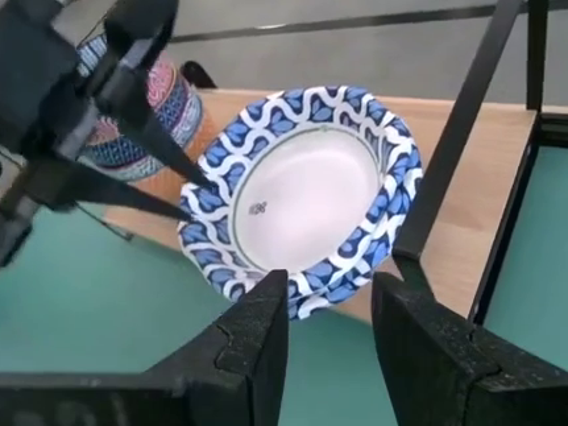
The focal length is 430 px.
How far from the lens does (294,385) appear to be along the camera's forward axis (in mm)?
343

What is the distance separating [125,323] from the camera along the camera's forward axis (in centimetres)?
46.4

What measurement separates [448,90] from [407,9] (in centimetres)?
61.6

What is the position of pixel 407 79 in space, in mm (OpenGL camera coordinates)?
(487, 522, -1676)

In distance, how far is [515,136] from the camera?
32.3 centimetres

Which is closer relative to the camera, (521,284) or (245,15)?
(521,284)

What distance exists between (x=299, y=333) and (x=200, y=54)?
2553 mm

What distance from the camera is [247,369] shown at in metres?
0.060

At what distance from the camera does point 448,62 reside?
5.325 ft

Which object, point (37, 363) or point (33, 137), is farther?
point (37, 363)

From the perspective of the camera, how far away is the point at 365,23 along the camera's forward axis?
199.2 centimetres

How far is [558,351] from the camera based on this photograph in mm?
275

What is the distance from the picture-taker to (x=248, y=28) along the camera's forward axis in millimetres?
2529

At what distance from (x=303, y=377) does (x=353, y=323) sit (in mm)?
59

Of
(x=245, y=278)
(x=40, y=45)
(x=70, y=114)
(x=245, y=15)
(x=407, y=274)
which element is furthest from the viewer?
(x=245, y=15)

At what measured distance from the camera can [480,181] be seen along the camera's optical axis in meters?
0.315

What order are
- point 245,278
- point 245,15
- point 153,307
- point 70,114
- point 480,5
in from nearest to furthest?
point 70,114 → point 245,278 → point 153,307 → point 480,5 → point 245,15

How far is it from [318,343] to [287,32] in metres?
2.210

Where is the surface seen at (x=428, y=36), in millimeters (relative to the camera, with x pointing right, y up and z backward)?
(601, 731, -1763)

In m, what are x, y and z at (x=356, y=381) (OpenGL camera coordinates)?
(0.055, -0.128, -0.323)

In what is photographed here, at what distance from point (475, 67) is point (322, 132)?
15.7 cm

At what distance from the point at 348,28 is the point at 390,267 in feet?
6.591

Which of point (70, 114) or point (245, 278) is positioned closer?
point (70, 114)
